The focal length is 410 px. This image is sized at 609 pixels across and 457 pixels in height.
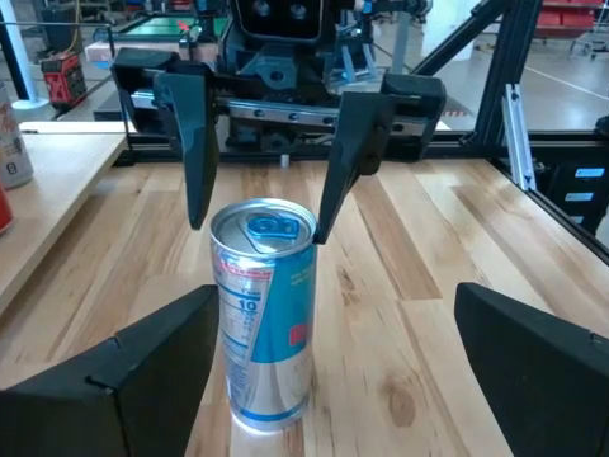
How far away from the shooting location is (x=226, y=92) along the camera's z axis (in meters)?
0.242

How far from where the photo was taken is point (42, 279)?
36.5 centimetres

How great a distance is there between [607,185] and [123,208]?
71.9cm

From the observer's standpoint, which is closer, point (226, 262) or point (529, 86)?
point (226, 262)

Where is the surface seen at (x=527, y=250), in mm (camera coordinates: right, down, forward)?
(233, 23, 428)

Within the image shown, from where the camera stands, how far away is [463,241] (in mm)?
439

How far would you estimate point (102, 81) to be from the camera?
3.721 meters

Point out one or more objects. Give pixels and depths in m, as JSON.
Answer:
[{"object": "can", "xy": [263, 311], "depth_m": 0.193}]

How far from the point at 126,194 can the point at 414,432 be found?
41.9 cm

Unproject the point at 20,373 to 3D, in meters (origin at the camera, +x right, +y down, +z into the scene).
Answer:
(-0.196, 0.101, 0.280)

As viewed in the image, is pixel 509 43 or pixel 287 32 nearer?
pixel 287 32

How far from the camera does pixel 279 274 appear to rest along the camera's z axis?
0.608 ft

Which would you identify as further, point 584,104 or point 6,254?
point 584,104

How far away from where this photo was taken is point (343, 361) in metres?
0.299

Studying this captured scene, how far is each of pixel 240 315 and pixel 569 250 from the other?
38.8 centimetres

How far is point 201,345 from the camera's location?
91 mm

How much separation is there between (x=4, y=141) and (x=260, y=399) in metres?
0.360

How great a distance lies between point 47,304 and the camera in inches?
13.35
